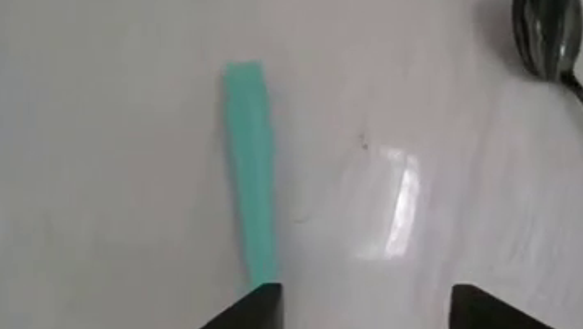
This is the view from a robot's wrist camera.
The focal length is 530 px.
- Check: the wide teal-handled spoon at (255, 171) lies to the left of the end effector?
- Yep.
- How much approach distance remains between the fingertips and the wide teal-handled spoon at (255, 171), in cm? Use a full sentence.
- In the gripper's forward direction, the gap from the tips to the wide teal-handled spoon at (255, 171) measures 14.1 centimetres.
